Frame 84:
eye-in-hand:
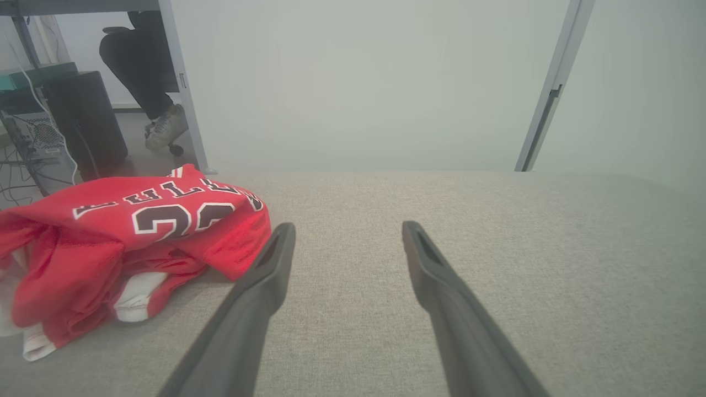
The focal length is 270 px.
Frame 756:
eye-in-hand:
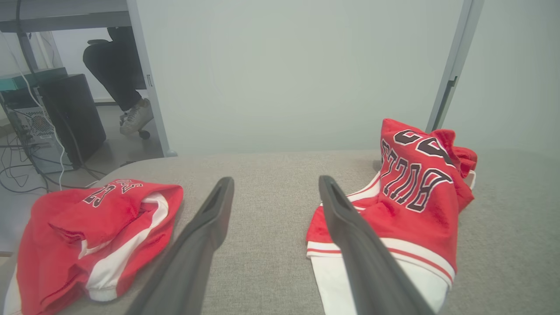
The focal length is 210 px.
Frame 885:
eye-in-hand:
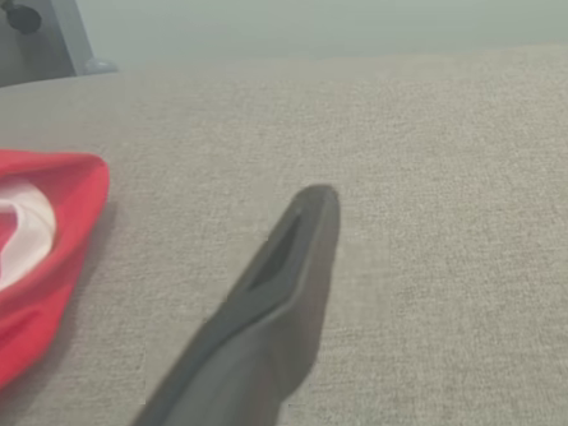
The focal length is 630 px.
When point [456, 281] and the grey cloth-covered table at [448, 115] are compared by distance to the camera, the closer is point [456, 281].
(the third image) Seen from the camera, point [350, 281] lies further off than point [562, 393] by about 5.8 cm.
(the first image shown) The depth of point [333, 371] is 20.3 cm.
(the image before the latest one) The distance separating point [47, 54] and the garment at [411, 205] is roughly 352.3 cm.
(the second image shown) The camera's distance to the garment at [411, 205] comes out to 25.9 cm.
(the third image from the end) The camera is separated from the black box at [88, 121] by 123.2 cm.
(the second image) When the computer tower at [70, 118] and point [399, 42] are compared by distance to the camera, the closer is point [399, 42].
